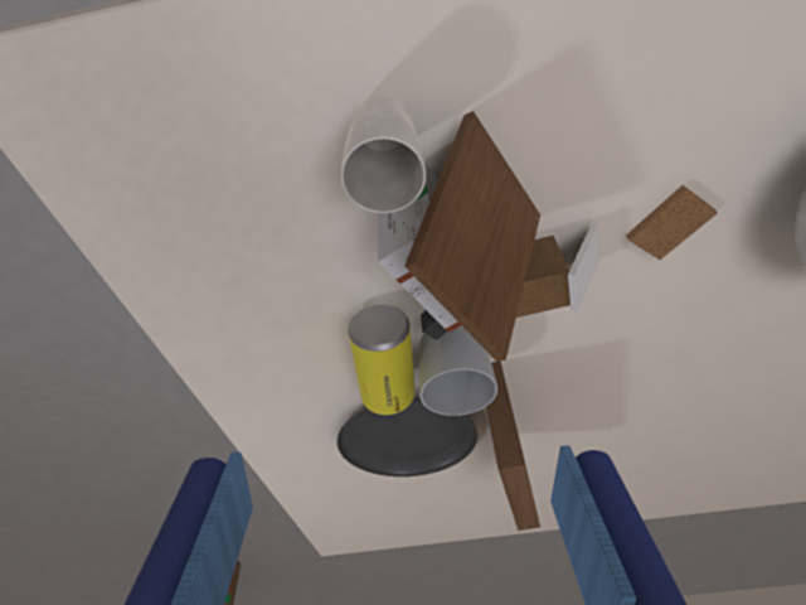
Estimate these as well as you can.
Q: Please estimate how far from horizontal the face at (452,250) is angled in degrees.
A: 64
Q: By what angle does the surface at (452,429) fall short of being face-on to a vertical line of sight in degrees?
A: 0
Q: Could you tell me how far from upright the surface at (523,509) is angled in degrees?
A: 90
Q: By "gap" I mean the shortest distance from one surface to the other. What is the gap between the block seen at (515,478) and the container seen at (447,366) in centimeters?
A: 1.5
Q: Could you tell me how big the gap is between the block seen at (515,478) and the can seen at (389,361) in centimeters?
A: 8.1
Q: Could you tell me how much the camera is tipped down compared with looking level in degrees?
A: 47
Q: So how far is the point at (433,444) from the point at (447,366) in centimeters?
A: 26.9
